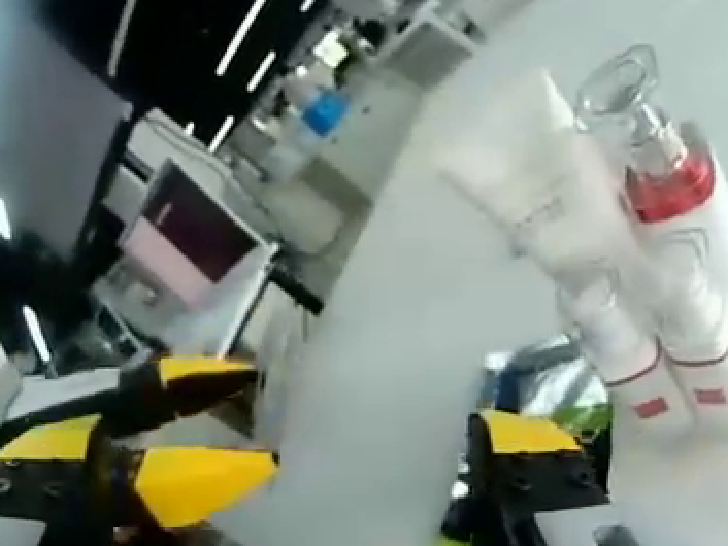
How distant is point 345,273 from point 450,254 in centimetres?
31.7

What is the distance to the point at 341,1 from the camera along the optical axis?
403.7 centimetres

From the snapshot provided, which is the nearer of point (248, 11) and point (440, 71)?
point (440, 71)

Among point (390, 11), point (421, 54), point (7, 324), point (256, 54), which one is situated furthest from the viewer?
point (256, 54)

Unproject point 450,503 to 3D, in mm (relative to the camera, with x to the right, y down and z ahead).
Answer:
(65, 159, 269)

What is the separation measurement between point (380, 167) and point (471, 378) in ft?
9.015

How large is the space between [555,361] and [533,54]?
0.650 metres

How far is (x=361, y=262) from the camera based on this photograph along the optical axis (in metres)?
0.781

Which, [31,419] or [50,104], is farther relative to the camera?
[50,104]

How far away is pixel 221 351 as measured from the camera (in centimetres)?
59.9

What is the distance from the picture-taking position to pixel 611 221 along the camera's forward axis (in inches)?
5.95

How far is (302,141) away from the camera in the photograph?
3.314 m

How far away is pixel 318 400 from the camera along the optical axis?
54.7 centimetres

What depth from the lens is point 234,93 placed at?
4.728 m

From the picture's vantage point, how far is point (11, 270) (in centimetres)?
281.9

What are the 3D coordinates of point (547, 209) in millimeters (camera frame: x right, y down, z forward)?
(72, -23, 159)

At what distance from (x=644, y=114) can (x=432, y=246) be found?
47.1 centimetres

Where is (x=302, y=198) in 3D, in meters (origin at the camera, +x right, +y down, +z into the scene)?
(-0.518, -0.627, 3.630)

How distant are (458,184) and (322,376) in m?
0.464

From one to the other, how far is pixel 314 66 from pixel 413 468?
449.3cm

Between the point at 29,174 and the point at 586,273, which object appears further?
the point at 29,174

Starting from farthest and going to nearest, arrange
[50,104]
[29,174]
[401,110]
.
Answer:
[401,110] → [29,174] → [50,104]

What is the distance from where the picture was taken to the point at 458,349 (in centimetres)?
39.5
